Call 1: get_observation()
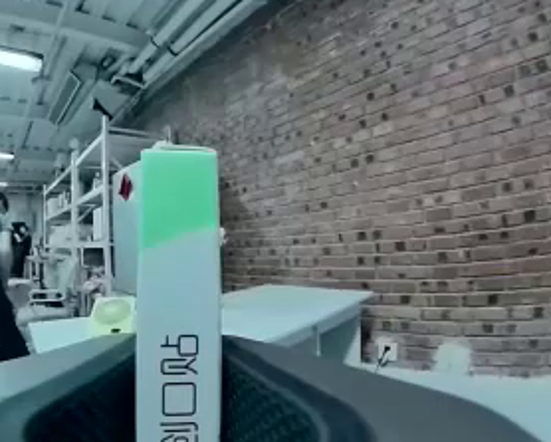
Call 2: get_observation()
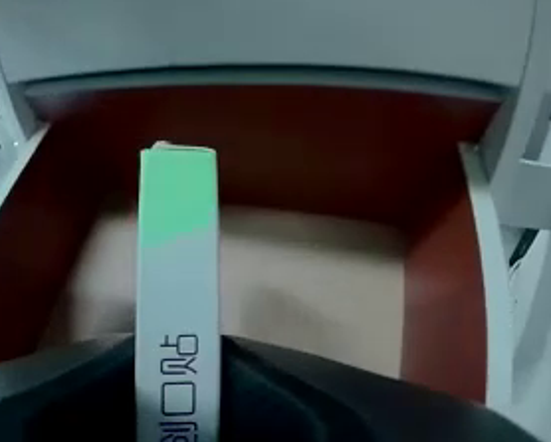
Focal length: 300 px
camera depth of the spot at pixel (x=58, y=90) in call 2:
0.17 meters
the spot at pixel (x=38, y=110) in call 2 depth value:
0.18 meters
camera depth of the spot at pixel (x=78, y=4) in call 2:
0.13 meters
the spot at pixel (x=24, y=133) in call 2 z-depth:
0.18 meters
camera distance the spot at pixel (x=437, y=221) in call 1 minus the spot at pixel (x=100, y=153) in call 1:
-0.99 meters
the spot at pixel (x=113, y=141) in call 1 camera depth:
2.12 meters
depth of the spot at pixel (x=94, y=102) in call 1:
2.35 meters
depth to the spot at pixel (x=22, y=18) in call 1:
1.36 meters
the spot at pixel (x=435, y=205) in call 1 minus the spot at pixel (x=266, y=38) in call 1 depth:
-0.48 meters
